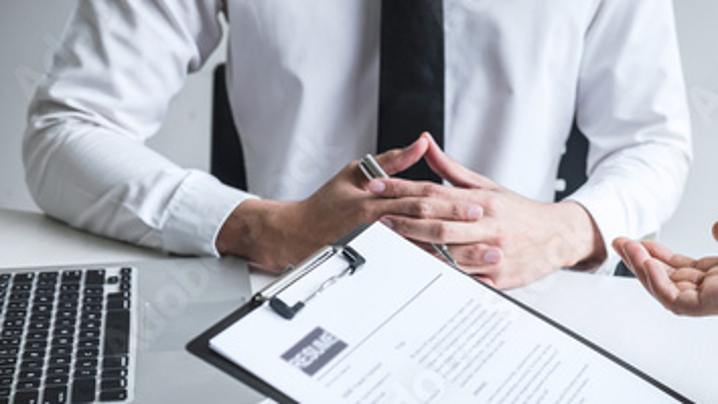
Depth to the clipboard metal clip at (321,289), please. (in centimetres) About 67.1 centimetres.
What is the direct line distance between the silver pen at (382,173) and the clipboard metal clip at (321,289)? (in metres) About 0.237 metres.
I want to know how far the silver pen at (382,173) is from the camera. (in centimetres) About 89.2 centimetres.
